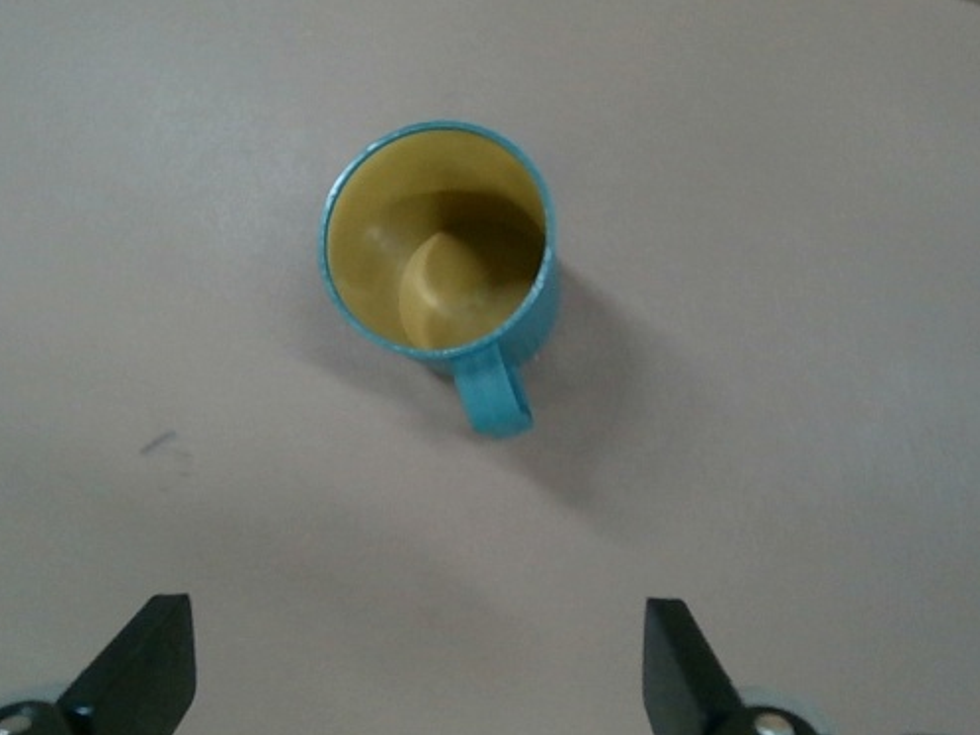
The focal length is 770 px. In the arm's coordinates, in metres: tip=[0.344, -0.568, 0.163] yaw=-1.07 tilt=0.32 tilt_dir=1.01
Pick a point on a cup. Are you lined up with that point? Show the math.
Cup: pixel (435, 230)
Where the gripper would land: (507, 569)
Error right in the image ≈ -0.029 m
Error up in the image ≈ 0.151 m
Image right, in the arm's axes = (cos(yaw), sin(yaw)) = (cos(-1.07), sin(-1.07)) = (0.480, -0.877)
Image up, in the arm's axes = (-sin(yaw), cos(yaw)) = (0.877, 0.480)
Move = error right × image right + error up × image up = -0.029 × (0.480, -0.877) + 0.151 × (0.877, 0.480) = (0.119, 0.098) m
New position = tip + move = (0.344, -0.568) + (0.119, 0.098) = (0.463, -0.470) m
Length of the move = √(0.119² + 0.098²) = 0.154 m
Lined up (within 0.02 m)? 0.154 ≥ 0.02, so no
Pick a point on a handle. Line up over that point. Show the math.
Handle: pixel (489, 384)
Where the gripper would land: (507, 569)
Error right in the image ≈ 0.005 m (as if seen from straight overhead; perspective puts the point's pixel left of the landing spot)
Error up in the image ≈ 0.068 m
Image right, in the arm's axes = (cos(yaw), sin(yaw)) = (cos(-1.07), sin(-1.07)) = (0.480, -0.877)
Image up, in the arm's axes = (-sin(yaw), cos(yaw)) = (0.877, 0.480)
Move = error right × image right + error up × image up = 0.005 × (0.480, -0.877) + 0.068 × (0.877, 0.480) = (0.062, 0.028) m
New position = tip + move = (0.344, -0.568) + (0.062, 0.028) = (0.406, -0.540) m
Length of the move = √(0.062² + 0.028²) = 0.068 m
Lined up before moving (within 0.02 m)? 0.068 ≥ 0.02, so no
